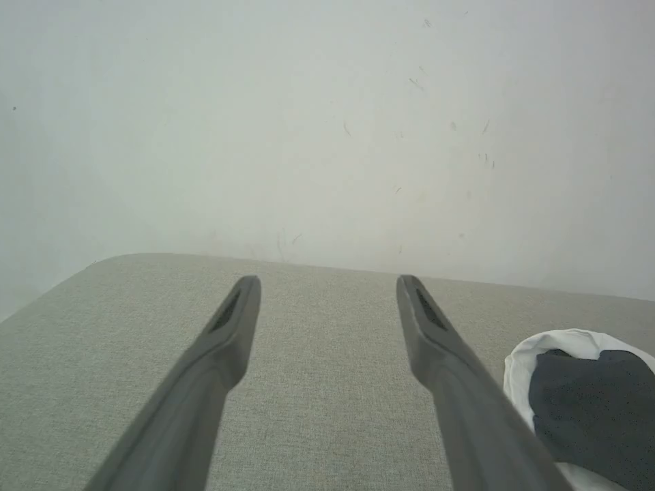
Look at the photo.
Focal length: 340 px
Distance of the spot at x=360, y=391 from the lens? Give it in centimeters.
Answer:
30.4 centimeters
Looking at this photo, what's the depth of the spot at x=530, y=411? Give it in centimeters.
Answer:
25.9 centimeters
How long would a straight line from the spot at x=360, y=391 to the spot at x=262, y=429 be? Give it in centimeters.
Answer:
8.9 centimeters
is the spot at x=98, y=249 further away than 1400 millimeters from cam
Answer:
No
